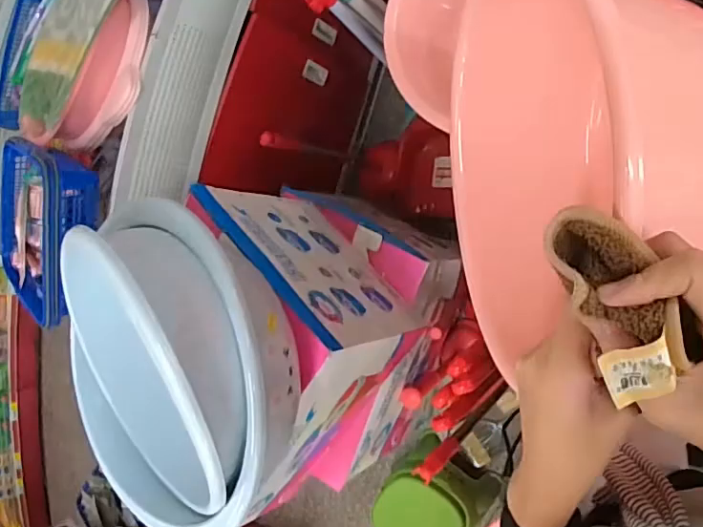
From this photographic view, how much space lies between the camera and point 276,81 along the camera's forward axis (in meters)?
1.082

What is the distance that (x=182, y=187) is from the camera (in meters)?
1.000

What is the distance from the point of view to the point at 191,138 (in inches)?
39.35

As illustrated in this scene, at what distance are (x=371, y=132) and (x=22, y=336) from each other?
168.6cm

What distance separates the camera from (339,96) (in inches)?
52.30

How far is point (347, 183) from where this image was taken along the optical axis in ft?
4.835

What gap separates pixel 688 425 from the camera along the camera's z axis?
231mm

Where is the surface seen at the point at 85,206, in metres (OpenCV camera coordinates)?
(-0.413, -0.087, 0.830)

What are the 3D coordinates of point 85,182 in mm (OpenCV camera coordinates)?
(-411, -122, 820)

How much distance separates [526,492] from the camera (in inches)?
12.11

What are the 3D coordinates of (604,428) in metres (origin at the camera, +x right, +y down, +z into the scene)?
(0.132, 0.089, 0.283)

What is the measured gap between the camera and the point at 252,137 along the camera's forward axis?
1.041 meters

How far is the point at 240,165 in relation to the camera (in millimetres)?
1029
